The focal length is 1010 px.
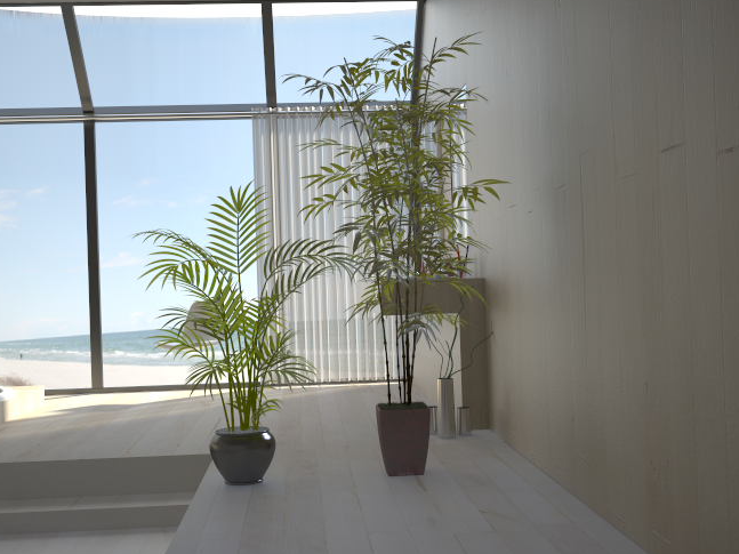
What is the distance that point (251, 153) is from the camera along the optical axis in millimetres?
17919

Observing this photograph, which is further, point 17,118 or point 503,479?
point 17,118

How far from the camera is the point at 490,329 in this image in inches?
198

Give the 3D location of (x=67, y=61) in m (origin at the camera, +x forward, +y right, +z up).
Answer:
(17.37, -5.18, 3.71)

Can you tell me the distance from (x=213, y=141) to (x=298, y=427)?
13.0 metres

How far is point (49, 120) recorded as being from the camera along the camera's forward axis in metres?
7.47

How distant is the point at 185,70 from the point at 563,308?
49.9ft

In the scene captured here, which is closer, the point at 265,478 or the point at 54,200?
the point at 265,478

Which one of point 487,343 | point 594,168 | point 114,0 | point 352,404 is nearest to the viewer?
point 594,168

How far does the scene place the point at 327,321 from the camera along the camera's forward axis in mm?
7576

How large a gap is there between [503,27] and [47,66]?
1434 centimetres

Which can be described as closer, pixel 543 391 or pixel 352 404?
pixel 543 391

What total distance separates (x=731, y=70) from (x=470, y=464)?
94.7 inches

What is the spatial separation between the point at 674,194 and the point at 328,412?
3787 millimetres

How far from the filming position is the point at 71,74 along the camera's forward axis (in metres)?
17.4

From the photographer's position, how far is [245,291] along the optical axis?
1789cm

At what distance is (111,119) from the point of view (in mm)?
7601

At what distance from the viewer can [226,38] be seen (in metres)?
17.9

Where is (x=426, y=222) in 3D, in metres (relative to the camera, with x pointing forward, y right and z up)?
(4.14, 0.23, 0.22)

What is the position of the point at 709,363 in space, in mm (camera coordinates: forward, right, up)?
(2332, 785, -200)

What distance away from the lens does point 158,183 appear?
17.7m

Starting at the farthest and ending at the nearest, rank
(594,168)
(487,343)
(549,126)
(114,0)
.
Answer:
(114,0), (487,343), (549,126), (594,168)

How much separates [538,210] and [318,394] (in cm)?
342
